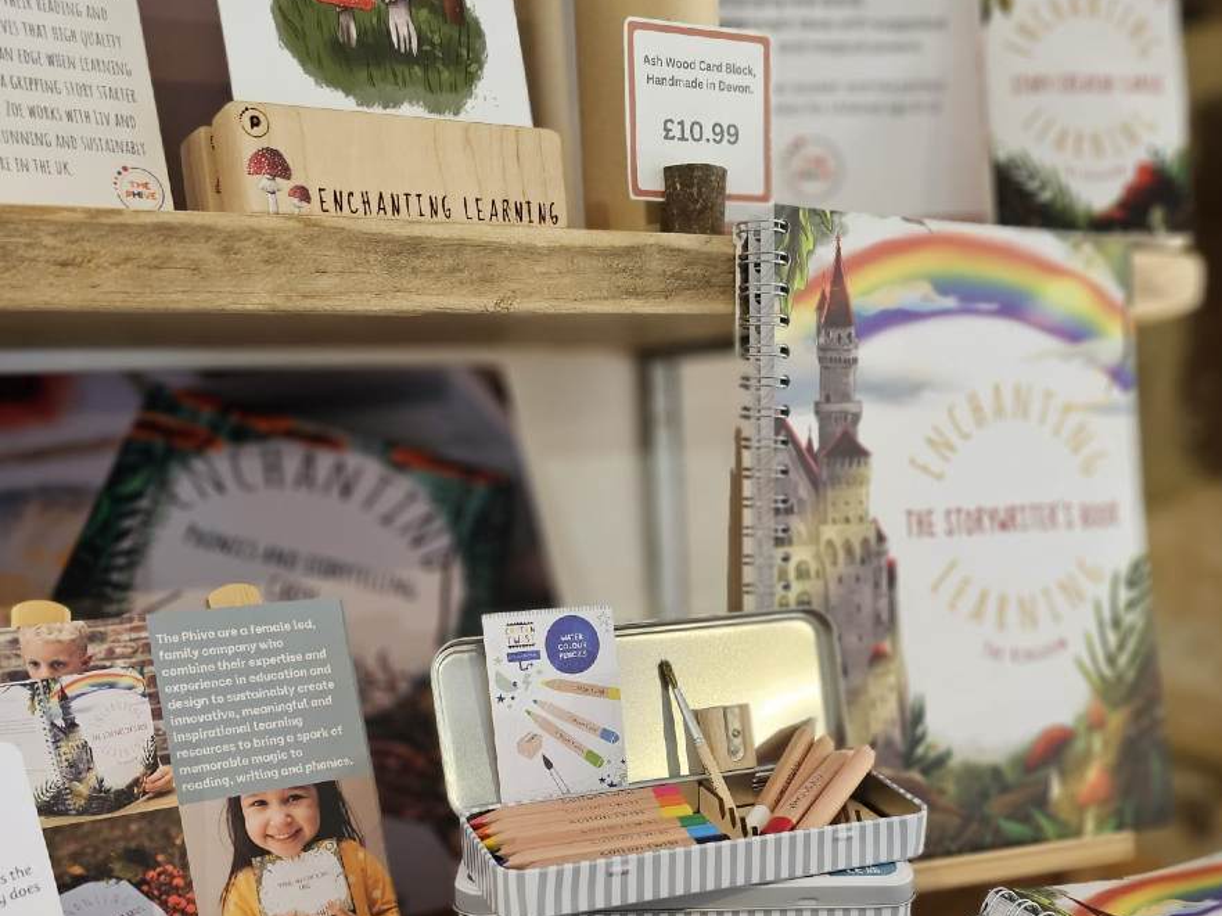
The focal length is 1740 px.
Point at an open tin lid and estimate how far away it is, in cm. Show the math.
Location: (654, 726)
Edge pixels: (438, 732), (840, 660)
Size in the image = sqrt((840 - 438)^2 + (732 - 660)^2) = 408 px
True size ≈ 17.6 cm
Distance from the camera = focal length * true size / size in the image = 1740 * 17.6 / 408 = 75.1 cm
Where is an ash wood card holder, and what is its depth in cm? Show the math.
Location: (374, 166)
Edge pixels: (183, 155), (563, 183)
Size in the image = sqrt((563 - 183)^2 + (183 - 155)^2) = 381 px
True size ≈ 15.3 cm
Distance from the camera = focal length * true size / size in the image = 1740 * 15.3 / 381 = 69.9 cm
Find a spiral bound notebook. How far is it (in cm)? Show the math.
Location: (960, 512)
Edge pixels: (866, 218), (1060, 833)
Size in the image = sqrt((1060 - 866)^2 + (833 - 218)^2) = 645 px
True size ≈ 30.3 cm
Distance from the camera = focal length * true size / size in the image = 1740 * 30.3 / 645 = 81.7 cm
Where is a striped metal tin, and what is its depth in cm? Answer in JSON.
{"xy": [722, 908], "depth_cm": 65.9}
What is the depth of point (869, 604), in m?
0.793
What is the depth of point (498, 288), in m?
0.705
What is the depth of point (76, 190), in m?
0.677
